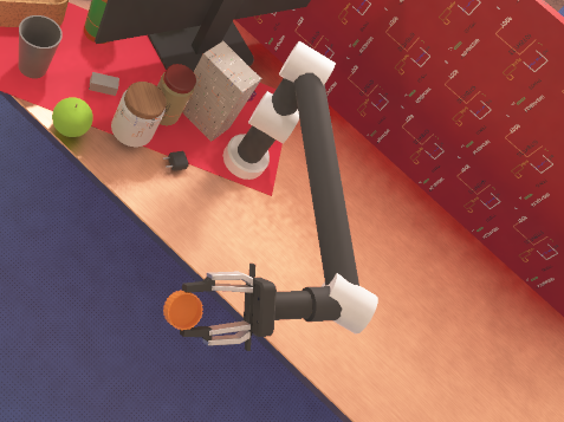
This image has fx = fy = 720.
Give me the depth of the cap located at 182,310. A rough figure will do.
about 1.0 metres

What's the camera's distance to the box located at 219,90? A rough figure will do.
about 1.4 metres

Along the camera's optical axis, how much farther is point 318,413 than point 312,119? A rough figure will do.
about 1.1 metres

